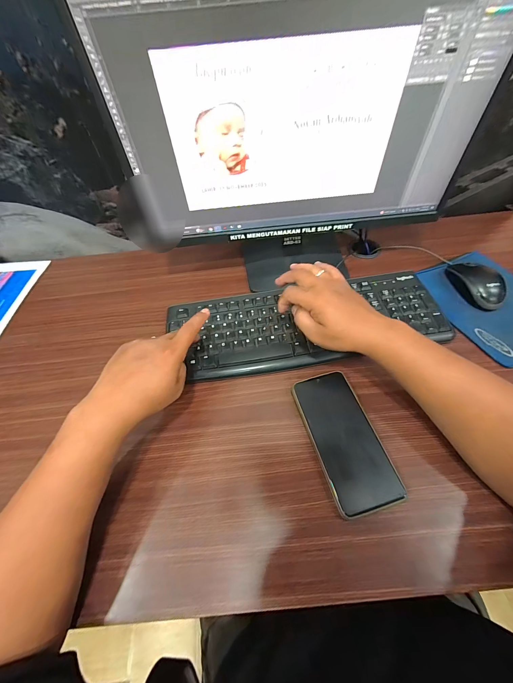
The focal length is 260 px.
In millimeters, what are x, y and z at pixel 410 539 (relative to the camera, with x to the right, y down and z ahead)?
(158, 204, 269)

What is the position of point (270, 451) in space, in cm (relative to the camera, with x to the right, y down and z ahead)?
(1.8, 13.7, 32.5)

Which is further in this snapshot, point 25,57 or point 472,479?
point 25,57

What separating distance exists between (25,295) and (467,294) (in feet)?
2.690

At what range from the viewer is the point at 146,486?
1.033 feet

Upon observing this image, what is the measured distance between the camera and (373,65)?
11.97 inches

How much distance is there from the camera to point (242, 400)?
0.365 metres

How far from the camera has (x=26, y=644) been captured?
19.4 centimetres

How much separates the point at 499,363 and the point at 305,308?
29.9cm

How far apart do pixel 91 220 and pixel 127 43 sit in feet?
1.157

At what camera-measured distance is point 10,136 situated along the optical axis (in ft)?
1.413

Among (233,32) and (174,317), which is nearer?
(233,32)

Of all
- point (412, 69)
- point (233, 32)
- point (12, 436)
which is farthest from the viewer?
point (12, 436)

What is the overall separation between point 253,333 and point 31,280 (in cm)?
50.2

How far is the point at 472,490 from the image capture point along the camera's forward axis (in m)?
0.287

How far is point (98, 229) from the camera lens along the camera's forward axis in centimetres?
56.8

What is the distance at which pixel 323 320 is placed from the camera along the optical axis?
1.040ft

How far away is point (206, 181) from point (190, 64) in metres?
0.120

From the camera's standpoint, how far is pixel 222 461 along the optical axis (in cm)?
32.3

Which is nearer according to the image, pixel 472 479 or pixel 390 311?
pixel 472 479

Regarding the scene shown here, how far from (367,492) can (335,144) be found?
449mm

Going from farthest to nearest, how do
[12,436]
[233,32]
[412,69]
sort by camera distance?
[12,436], [412,69], [233,32]

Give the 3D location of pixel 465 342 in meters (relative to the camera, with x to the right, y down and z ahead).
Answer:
(0.320, 0.001, 0.401)
